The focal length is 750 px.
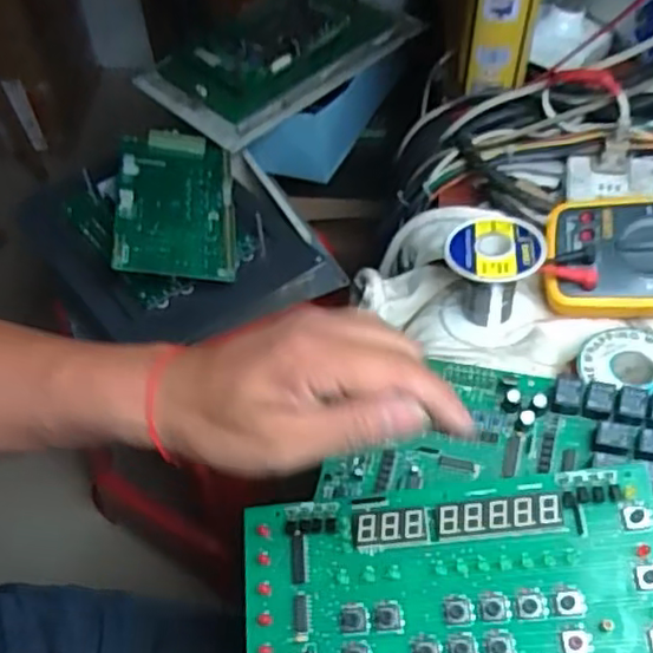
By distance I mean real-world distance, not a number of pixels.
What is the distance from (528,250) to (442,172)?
0.615 ft

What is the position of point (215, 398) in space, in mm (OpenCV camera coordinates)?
(-49, 32, 326)

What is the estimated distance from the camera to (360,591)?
0.387m

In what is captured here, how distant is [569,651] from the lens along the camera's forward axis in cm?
35.0

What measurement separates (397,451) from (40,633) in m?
0.300

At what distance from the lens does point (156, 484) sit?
3.294 ft

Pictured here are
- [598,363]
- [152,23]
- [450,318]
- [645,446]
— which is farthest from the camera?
[152,23]

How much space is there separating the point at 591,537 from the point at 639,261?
22.2 centimetres

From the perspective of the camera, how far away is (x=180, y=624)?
0.554 m

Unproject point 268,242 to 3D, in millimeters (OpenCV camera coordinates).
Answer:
(-63, -86, 809)

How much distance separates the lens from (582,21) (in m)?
0.758

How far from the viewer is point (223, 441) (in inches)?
12.89

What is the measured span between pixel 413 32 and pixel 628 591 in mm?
760

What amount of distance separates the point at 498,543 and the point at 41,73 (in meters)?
1.500

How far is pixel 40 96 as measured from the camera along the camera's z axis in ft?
5.304

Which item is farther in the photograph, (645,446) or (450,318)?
(450,318)

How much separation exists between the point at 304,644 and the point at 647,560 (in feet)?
0.588

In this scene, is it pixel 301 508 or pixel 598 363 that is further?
pixel 598 363

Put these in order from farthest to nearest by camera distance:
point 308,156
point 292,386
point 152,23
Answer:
1. point 152,23
2. point 308,156
3. point 292,386

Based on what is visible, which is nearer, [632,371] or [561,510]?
[561,510]

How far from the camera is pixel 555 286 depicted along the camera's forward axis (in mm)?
530

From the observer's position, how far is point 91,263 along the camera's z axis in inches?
32.47

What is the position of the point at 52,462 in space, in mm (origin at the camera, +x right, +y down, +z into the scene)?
(-437, 218, 1156)
